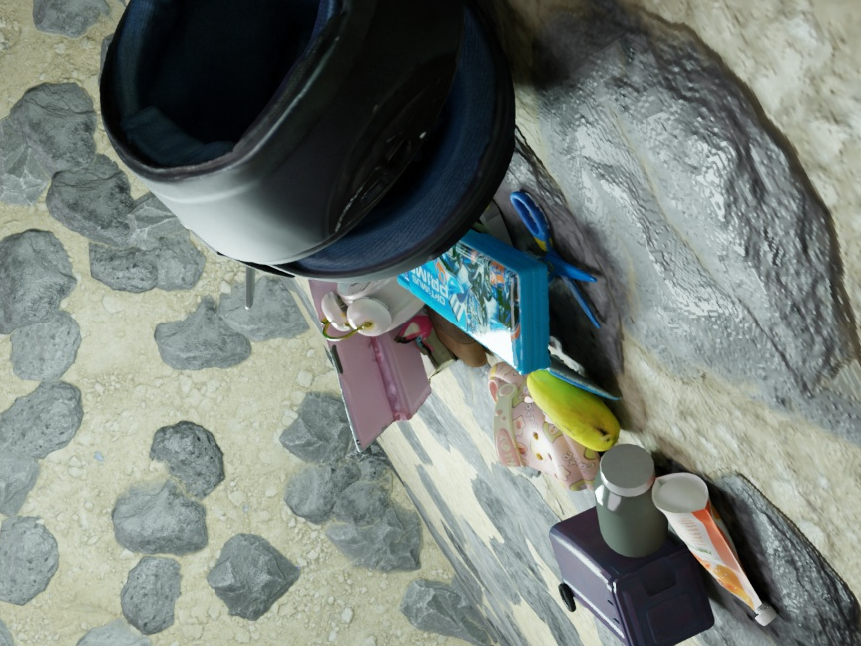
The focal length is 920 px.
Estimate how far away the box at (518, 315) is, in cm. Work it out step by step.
Opposite edges: (426, 262), (616, 399)
True span ≈ 20.9 cm
Apparent span = √((616 − 426)² + (399 − 262)²) = 234 px
Distance = focal length × true span ÷ apparent span = 920 × 20.9 ÷ 234 = 82.2 cm
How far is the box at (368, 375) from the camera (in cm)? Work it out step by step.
Opposite edges: (310, 280), (364, 449)
True span ≈ 22.2 cm
Apparent span = √((364 − 310)² + (449 − 280)²) = 177 px
Distance = focal length × true span ÷ apparent span = 920 × 22.2 ÷ 177 = 115.4 cm
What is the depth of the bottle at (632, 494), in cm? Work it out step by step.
Opposite edges: (618, 443), (643, 557)
True span ≈ 9.9 cm
Apparent span = √((643 − 618)² + (557 − 443)²) = 117 px
Distance = focal length × true span ÷ apparent span = 920 × 9.9 ÷ 117 = 77.8 cm
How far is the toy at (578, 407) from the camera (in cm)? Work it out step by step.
Opposite edges: (526, 377), (617, 442)
True span ≈ 9.7 cm
Apparent span = √((617 − 526)² + (442 − 377)²) = 112 px
Distance = focal length × true span ÷ apparent span = 920 × 9.7 ÷ 112 = 79.7 cm
